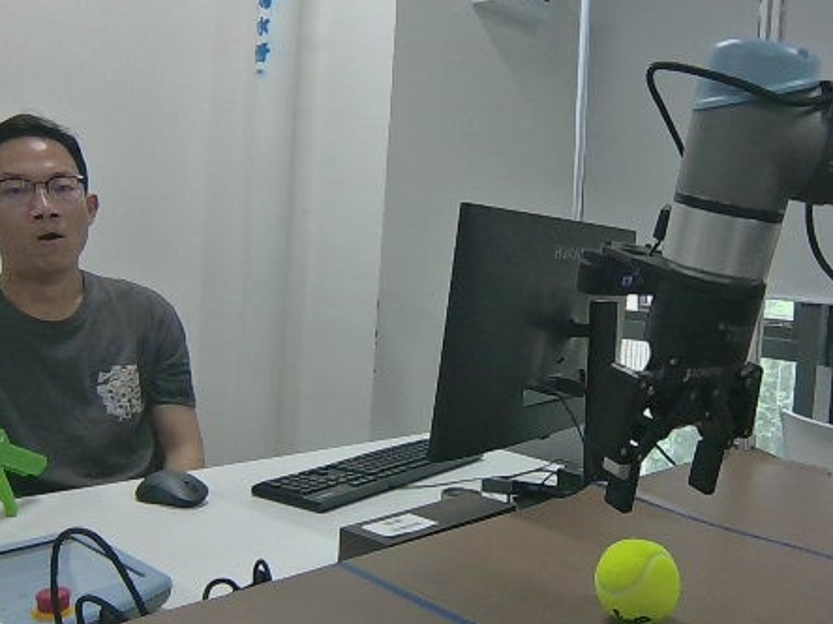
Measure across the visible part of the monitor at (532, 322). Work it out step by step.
Physical span ≈ 31.7 cm
Endpoints: (515, 443), (548, 217)
Apparent span = √((548 − 515)² + (443 − 217)²) = 228 px
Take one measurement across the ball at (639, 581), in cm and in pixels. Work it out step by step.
Physical span ≈ 6.7 cm
Endpoints: (595, 581), (680, 581)
Apparent span = 680 − 595 = 85 px
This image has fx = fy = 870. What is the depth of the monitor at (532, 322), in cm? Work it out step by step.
Distance = focal length × physical span / apparent span = 870 × 31.7 / 228 = 121.0 cm
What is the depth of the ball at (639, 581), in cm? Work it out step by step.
Distance = focal length × physical span / apparent span = 870 × 6.7 / 85 = 68.6 cm
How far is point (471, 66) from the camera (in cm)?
265.0
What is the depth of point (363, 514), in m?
1.256
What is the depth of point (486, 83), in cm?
270.8
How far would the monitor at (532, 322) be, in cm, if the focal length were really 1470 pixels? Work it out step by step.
Distance = focal length × physical span / apparent span = 1470 × 31.7 / 228 = 204.4 cm
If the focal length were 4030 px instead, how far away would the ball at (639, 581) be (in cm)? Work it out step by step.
Distance = focal length × physical span / apparent span = 4030 × 6.7 / 85 = 317.7 cm
